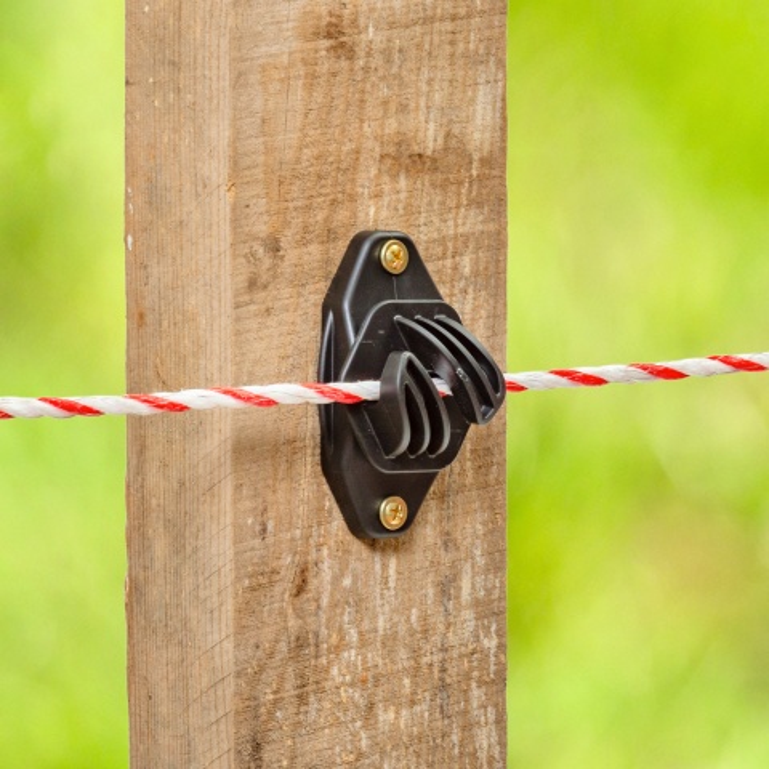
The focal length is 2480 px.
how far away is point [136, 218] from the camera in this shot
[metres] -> 0.698 metres
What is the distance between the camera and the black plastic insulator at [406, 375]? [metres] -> 0.678 metres
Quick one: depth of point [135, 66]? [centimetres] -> 69.9 centimetres
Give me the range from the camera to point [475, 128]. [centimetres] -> 72.4 centimetres
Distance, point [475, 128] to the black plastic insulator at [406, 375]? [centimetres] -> 8.8 centimetres
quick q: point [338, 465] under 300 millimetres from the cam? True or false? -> False
